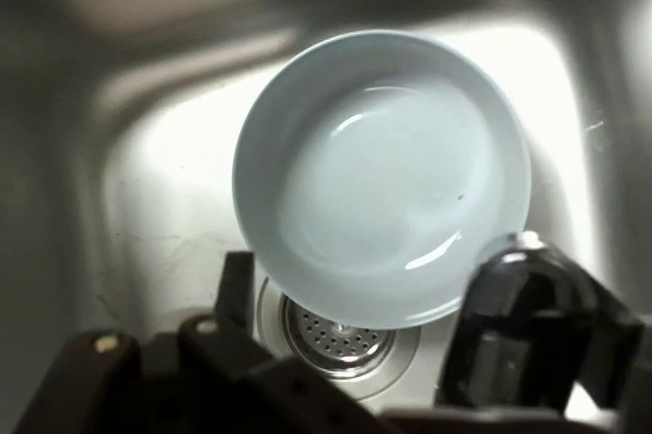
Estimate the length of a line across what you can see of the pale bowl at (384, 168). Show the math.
Physical size ≈ 18.3 cm
Edge pixels: (286, 294), (469, 62)
Apparent size = √((469 − 286)² + (294 − 62)²) = 295 px
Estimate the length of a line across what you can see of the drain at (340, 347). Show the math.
Physical size ≈ 7.9 cm
Edge pixels: (282, 329), (383, 361)
Apparent size = √((383 − 282)² + (361 − 329)²) = 106 px
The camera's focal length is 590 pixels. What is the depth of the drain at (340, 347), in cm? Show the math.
Depth = focal length × physical size / apparent size = 590 × 7.9 / 106 = 44.0 cm
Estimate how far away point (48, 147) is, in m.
0.444
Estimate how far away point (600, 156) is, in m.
0.386
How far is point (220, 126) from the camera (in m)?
0.457
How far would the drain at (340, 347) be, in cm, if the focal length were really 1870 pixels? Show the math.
Depth = focal length × physical size / apparent size = 1870 × 7.9 / 106 = 139.4 cm
